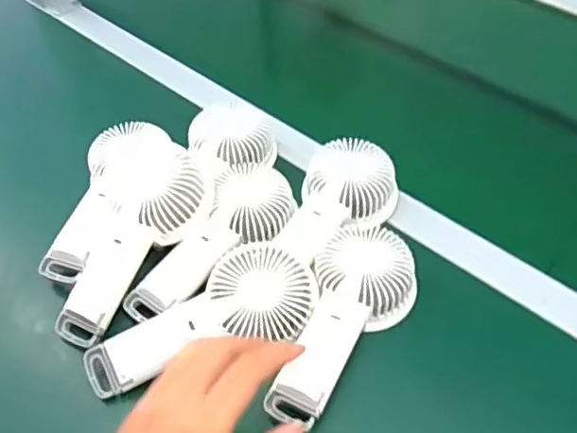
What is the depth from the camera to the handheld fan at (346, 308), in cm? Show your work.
Edge pixels: (384, 227), (311, 426)
True span parallel to the image plane ≈ 16.8 cm
Span in the image = √((384 - 311)² + (426 - 227)²) = 212 px
Focal length ≈ 590 px
Distance = focal length × true span / span in the image = 590 × 16.8 / 212 = 46.8 cm
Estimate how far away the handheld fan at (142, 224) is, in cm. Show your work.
Edge pixels: (182, 147), (84, 348)
True span parallel to the image plane ≈ 18.7 cm
Span in the image = √((182 - 84)² + (348 - 147)²) = 224 px
Distance = focal length × true span / span in the image = 590 × 18.7 / 224 = 49.3 cm
